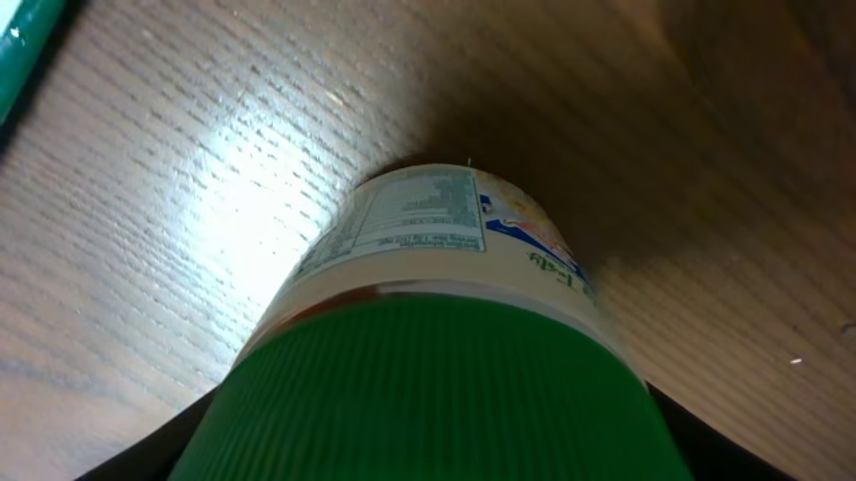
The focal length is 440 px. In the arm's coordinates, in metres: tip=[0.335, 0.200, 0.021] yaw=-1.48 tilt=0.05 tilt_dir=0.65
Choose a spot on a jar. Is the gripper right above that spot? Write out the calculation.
Jar: pixel (442, 254)
Where the gripper would land: (427, 316)
Offset right in the image ~ 0.003 m
Offset up in the image ~ 0.037 m
Image right, in the arm's axes = (cos(yaw), sin(yaw)) = (cos(-1.48), sin(-1.48)) = (0.091, -0.996)
Image up, in the arm's axes = (-sin(yaw), cos(yaw)) = (0.996, 0.091)
Move = offset right * image right + offset up * image up = 0.003 * (0.091, -0.996) + 0.037 * (0.996, 0.091) = (0.037, 0.000) m
Goal = tip + move = (0.335, 0.200) + (0.037, 0.000) = (0.372, 0.200) m
Length of the move = sqrt(0.037**2 + 0.000**2) = 0.037 m
Lined up (within 0.02 m)? 0.037 >= 0.02, so no
